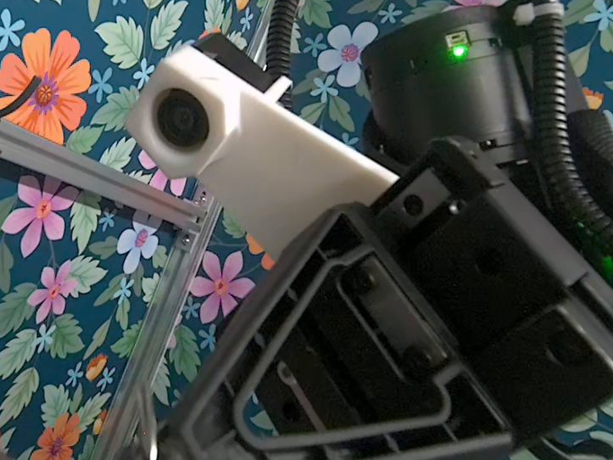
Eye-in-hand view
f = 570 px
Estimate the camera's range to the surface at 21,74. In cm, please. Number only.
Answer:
45.9
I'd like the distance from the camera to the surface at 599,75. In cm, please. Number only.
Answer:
72.3
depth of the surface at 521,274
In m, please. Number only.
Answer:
0.160
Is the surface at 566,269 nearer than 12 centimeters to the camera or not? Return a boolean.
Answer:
false
